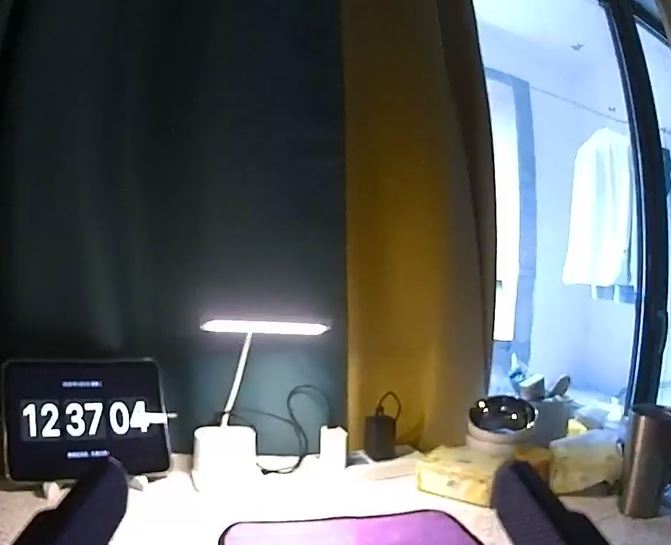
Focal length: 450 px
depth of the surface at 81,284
About 60.1 centimeters
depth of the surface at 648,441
About 45.3 centimeters
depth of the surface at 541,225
About 247.7 centimeters
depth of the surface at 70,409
About 52.4 centimeters
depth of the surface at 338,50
About 69.2 centimeters
